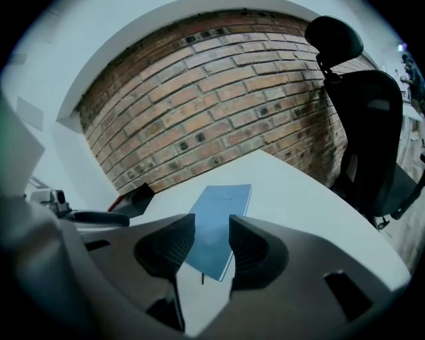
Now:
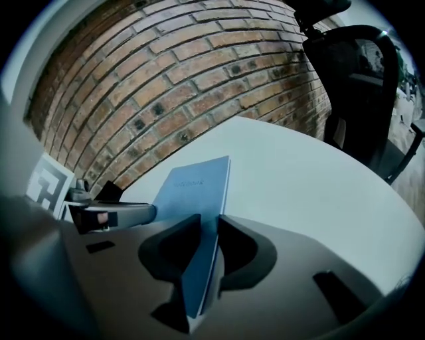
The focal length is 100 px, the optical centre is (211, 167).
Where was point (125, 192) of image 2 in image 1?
[156, 195]
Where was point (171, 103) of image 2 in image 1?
[211, 135]
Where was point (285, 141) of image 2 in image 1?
[292, 179]
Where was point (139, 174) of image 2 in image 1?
[173, 183]
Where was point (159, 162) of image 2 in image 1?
[192, 177]
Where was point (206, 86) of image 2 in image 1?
[239, 124]
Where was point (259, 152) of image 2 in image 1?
[272, 185]
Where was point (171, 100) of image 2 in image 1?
[211, 132]
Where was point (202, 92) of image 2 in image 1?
[235, 129]
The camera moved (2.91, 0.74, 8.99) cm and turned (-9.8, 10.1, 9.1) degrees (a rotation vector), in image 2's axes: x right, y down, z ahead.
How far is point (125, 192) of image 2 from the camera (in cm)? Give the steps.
In image 1: (156, 195)
Lens distortion: too large to triangulate
Depth by eye ≈ 33.5 cm
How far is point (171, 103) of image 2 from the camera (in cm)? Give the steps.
In image 1: (211, 135)
Lens distortion: too large to triangulate
Depth by eye ≈ 26.6 cm
